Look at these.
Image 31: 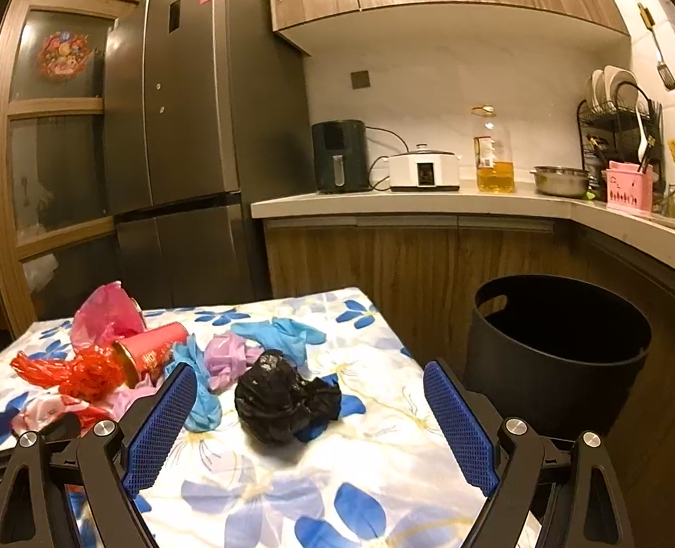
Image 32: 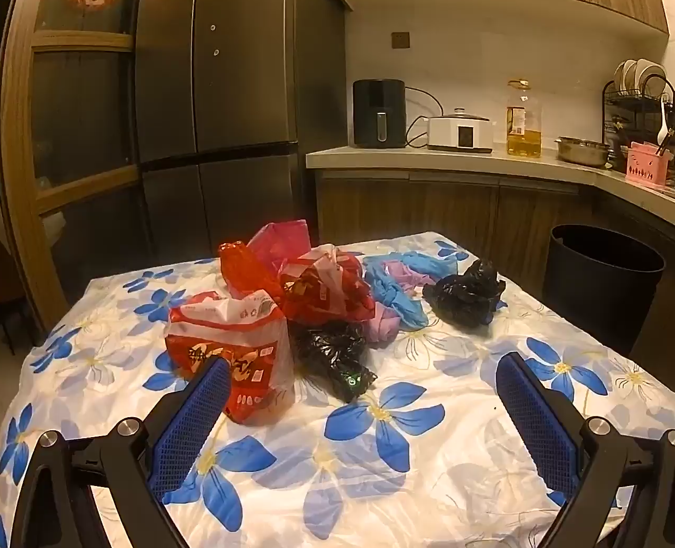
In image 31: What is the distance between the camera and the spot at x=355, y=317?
The depth is 466 millimetres.
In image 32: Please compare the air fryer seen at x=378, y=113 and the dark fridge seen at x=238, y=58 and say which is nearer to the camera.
The dark fridge is in front.
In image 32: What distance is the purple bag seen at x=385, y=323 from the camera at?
335 millimetres from the camera.
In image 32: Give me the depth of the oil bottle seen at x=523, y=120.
Close to 1041 millimetres.
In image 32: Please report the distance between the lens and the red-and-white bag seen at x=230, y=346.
The red-and-white bag seen at x=230, y=346 sits about 273 millimetres away.
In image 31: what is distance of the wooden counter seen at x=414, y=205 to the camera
Close to 797 millimetres.
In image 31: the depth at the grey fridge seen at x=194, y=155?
I'd estimate 828 millimetres.
